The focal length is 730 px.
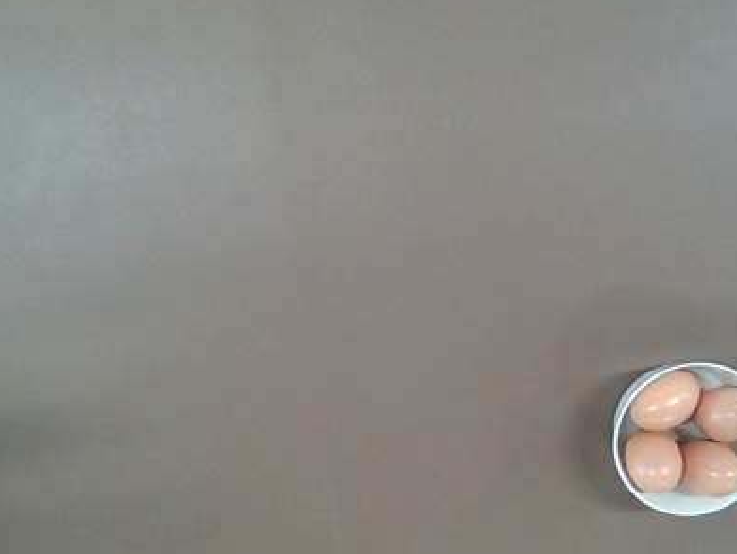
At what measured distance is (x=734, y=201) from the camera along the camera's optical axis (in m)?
0.53

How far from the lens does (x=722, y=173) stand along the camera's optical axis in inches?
20.73

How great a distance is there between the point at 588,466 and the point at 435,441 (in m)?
0.12

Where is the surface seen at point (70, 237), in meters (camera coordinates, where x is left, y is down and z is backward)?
(0.223, -0.028, -0.571)

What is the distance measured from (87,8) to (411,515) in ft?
1.47

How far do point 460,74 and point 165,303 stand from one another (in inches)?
10.94

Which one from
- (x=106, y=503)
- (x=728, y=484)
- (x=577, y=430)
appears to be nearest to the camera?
(x=728, y=484)

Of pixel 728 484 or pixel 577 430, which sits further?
pixel 577 430

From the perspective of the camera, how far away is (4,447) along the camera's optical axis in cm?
59.6

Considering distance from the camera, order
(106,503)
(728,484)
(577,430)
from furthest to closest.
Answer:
(106,503) > (577,430) > (728,484)

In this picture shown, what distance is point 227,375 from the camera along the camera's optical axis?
57.5cm

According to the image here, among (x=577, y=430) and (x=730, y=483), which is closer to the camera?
(x=730, y=483)

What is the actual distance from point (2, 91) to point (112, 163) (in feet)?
0.30

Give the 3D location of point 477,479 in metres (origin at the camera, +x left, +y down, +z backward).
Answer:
(-0.087, 0.162, -0.569)

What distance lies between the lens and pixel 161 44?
1.801ft

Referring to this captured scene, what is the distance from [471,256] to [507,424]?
0.444ft

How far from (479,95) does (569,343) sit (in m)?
0.20

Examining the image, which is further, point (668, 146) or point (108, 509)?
point (108, 509)

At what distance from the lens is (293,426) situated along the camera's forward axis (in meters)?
0.57

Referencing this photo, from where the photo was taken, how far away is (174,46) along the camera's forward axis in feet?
1.80

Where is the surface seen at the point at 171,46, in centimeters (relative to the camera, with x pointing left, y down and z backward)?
(14.0, -16.3, -54.8)

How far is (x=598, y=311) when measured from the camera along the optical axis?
0.55m

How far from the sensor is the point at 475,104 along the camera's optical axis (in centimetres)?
53.6
